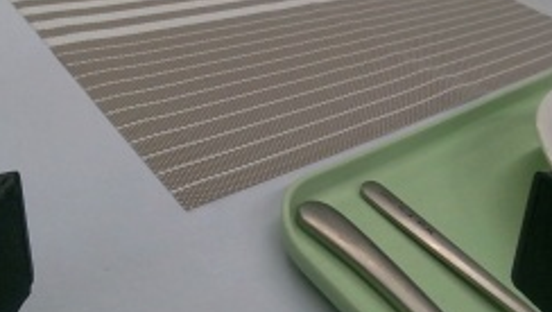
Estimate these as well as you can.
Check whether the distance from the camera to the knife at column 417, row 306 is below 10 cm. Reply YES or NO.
NO.
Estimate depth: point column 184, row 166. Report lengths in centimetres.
22.3 cm.
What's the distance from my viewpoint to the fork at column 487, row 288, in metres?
0.198 m.
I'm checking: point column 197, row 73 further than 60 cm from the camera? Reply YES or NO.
NO.
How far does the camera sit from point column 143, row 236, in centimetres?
18.6 cm.
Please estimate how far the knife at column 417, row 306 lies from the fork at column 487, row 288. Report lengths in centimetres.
3.8 cm.
